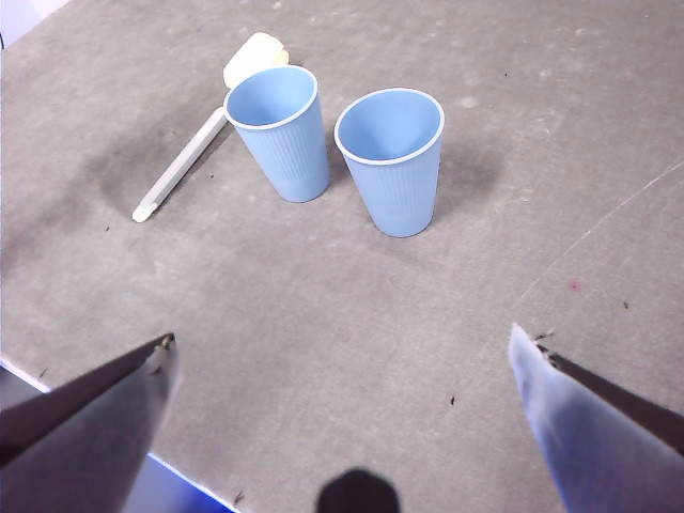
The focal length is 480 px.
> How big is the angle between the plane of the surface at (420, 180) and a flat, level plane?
83 deg
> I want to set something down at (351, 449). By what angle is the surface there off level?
0 deg
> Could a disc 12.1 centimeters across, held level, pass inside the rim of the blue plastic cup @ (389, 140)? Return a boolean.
false
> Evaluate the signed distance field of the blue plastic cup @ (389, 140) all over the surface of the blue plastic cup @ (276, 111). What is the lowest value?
3.0 centimeters
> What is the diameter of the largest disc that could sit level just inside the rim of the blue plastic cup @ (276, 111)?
7.1 centimeters
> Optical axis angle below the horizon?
54 deg
